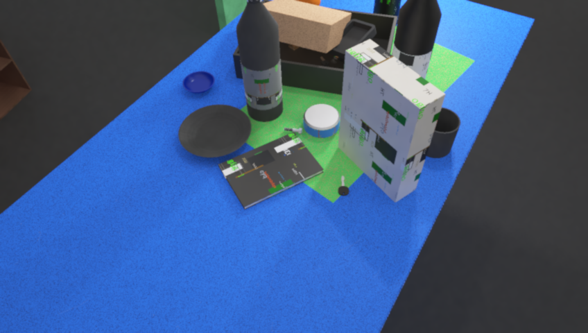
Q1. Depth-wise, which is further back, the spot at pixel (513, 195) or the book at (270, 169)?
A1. spot at pixel (513, 195)

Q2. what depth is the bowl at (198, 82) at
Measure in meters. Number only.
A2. 1.180

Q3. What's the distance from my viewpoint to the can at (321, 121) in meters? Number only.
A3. 1.037

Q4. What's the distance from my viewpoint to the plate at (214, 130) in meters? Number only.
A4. 1.068

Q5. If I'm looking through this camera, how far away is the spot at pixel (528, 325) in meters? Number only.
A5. 1.557

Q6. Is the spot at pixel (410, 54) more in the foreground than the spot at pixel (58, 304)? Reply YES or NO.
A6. NO.

